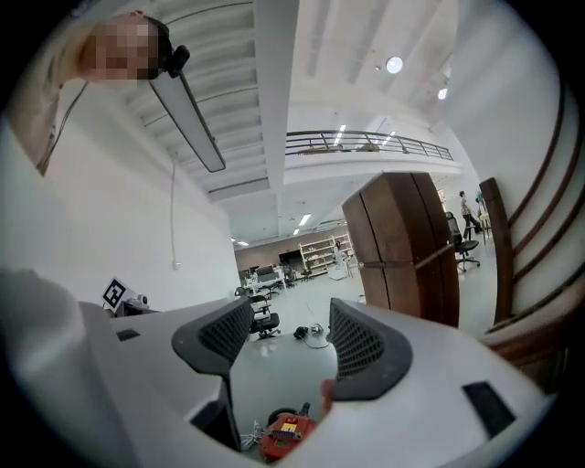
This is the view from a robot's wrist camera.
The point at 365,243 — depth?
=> Estimated at 270 mm.
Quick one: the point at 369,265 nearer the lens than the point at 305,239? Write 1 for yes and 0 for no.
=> 1
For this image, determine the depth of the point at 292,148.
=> 2733 mm or so.
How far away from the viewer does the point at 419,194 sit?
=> Depth: 185 mm.
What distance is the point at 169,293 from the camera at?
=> Roughly 907 mm.
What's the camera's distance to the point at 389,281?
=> That's 213 mm.
